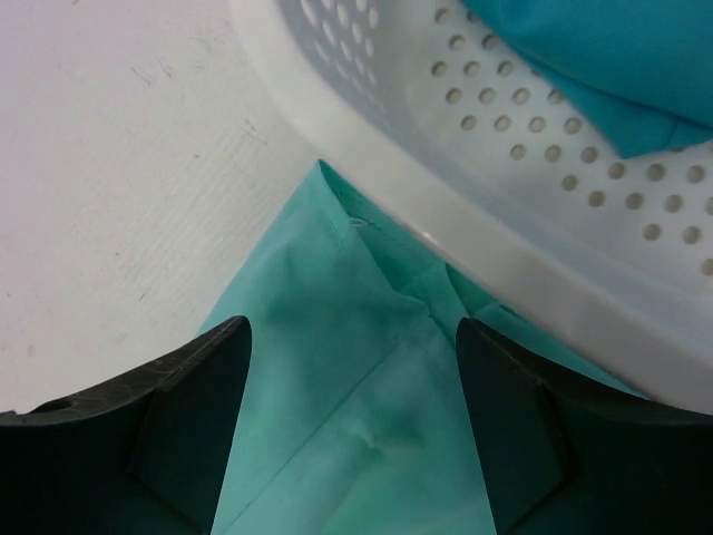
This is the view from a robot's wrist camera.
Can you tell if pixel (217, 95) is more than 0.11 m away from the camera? Yes.
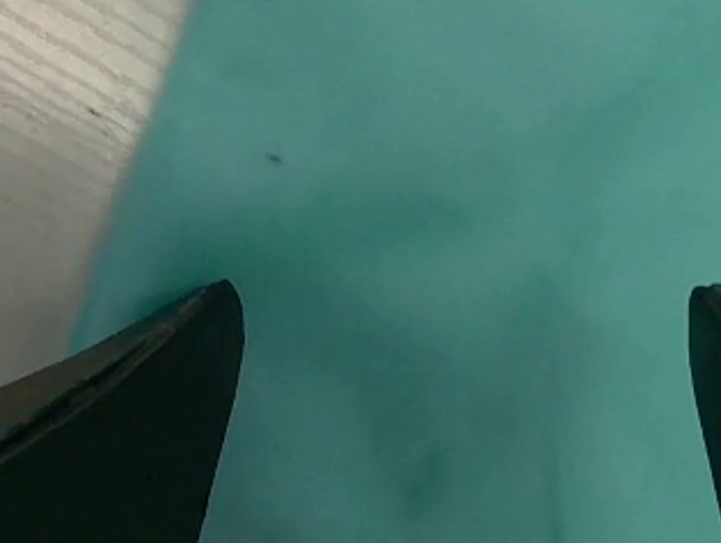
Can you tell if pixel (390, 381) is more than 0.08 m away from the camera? Yes.
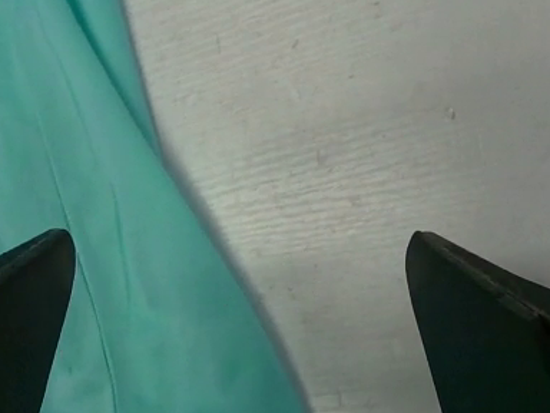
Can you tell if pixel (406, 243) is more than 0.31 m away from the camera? No.
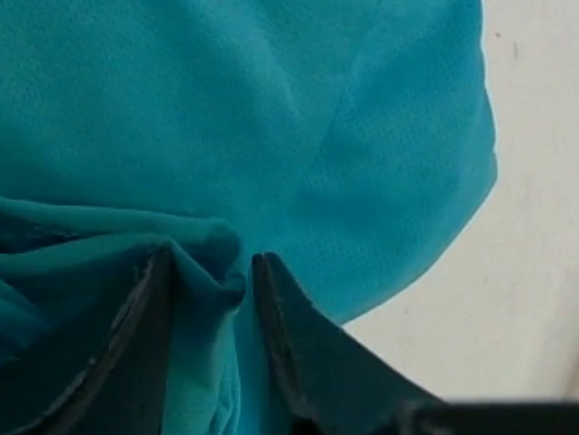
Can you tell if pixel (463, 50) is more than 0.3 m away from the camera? No.
